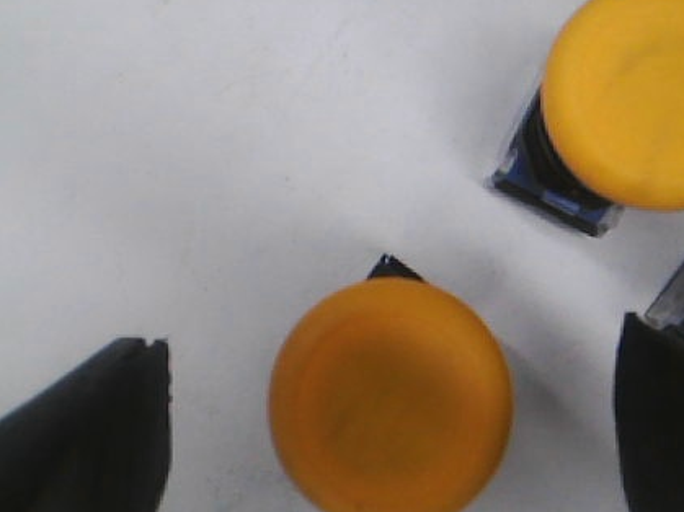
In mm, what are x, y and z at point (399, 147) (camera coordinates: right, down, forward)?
(14, -27, 200)

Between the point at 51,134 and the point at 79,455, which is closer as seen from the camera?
the point at 79,455

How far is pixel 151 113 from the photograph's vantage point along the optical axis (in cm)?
20.3

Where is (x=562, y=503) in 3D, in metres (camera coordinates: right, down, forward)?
(0.054, 0.060, 0.197)

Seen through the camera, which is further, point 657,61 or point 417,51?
point 417,51

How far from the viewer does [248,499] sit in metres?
0.201

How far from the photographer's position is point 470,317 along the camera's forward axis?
127 mm

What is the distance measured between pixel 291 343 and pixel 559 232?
95 mm

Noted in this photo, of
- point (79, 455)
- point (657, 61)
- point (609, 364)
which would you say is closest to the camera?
point (79, 455)

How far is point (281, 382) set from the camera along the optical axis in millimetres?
128

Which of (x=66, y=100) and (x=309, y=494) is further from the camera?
(x=66, y=100)

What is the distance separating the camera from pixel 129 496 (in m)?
0.104

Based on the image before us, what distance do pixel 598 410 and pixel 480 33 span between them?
9.9 centimetres

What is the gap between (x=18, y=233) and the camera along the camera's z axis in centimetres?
20.5

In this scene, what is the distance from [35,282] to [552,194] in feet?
0.418

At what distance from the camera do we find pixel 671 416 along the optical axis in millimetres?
102

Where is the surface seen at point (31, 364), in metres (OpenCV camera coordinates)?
(-0.076, 0.026, 0.205)

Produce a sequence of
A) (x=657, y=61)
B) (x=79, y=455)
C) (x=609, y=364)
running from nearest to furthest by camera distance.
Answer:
(x=79, y=455)
(x=657, y=61)
(x=609, y=364)

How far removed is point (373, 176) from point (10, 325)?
96 millimetres

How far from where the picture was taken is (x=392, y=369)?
0.125 meters

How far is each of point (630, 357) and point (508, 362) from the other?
8.3cm

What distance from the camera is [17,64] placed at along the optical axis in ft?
0.675
